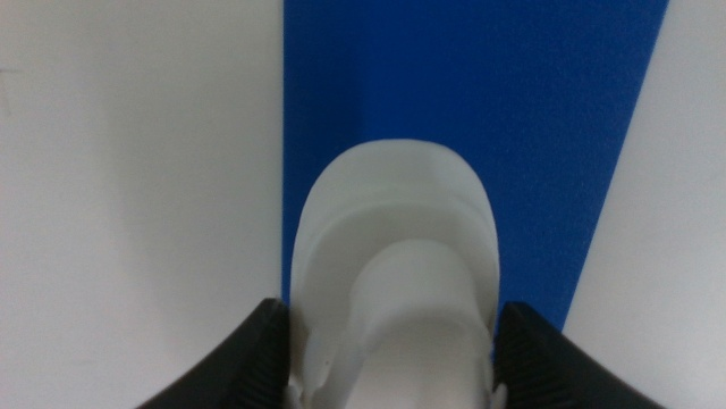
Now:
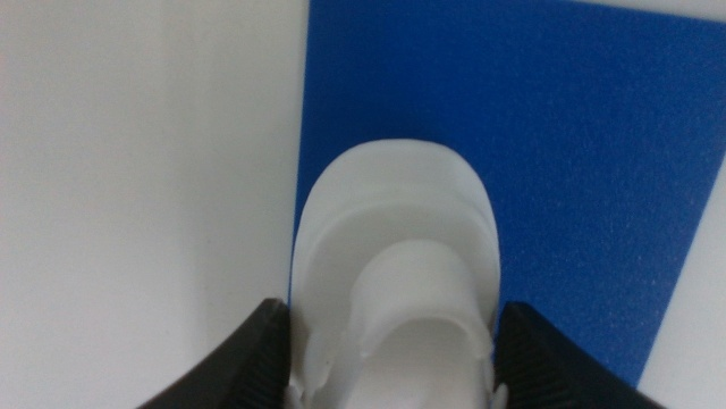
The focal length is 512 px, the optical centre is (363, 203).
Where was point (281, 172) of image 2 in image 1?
[268, 48]
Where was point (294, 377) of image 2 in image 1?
moved
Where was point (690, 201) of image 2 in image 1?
[635, 54]
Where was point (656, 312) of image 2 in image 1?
[608, 162]
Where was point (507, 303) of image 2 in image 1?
on the gripper
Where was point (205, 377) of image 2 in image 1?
on the gripper
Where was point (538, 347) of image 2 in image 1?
on the gripper
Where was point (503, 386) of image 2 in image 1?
on the gripper
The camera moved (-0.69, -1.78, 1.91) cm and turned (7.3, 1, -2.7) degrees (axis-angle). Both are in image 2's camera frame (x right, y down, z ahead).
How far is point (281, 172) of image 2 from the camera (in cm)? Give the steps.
Match in image 1: (268, 48)
Lens distortion: small
Corrected for the turn = (268, 48) rotated by (-7.3, -1, 2.7) degrees = (267, 112)
Disparity in y = 112 - 172 = -60 px
Pixels from centre = 112 - 203 = -91 px
Depth = (focal length · move down - pixels from centre · move ahead) / disparity = (512 · (-1.78) - (-91) · 1.91) / (-60) = (-911.36 - (-173.81)) / (-60) = -737.55 / (-60) = 12.3 cm
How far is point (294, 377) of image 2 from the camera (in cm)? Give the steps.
Match in image 1: it moved, so can't triangulate
Depth by eye ≈ 11.8 cm
